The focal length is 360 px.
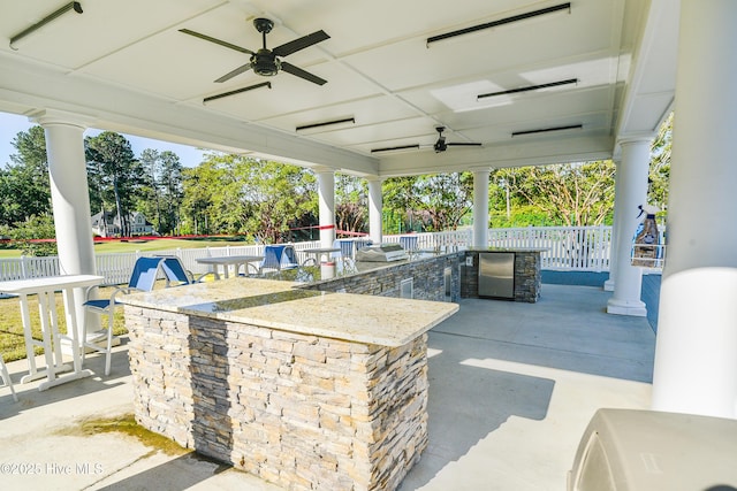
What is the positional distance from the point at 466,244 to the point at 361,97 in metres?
7.30

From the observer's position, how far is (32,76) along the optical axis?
374 centimetres

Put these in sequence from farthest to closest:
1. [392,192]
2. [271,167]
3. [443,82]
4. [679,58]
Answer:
[392,192]
[271,167]
[443,82]
[679,58]

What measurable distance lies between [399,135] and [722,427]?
6.69 meters

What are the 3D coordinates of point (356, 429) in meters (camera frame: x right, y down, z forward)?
(-0.06, 0.89, 1.75)

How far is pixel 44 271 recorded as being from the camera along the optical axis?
8.73 meters

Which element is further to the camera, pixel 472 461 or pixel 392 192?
pixel 392 192

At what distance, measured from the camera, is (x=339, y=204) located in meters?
20.2

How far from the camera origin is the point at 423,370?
215 cm

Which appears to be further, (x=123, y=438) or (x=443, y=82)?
(x=443, y=82)

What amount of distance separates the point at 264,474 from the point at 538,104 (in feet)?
18.4

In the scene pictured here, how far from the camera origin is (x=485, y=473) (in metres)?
2.10

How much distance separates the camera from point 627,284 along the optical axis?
553cm

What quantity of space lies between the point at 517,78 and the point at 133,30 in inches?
157

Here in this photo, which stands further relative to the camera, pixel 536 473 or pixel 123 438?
pixel 123 438

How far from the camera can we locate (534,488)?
1.99 metres

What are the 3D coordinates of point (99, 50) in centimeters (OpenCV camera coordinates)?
(-256, -186, 343)

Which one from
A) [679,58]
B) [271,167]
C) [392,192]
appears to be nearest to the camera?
[679,58]

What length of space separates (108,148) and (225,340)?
3069cm

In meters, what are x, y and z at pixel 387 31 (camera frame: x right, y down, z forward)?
(0.17, -1.90, 3.21)

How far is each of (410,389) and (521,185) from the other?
50.8 feet

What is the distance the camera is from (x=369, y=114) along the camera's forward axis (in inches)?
223

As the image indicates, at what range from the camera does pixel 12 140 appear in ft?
70.5
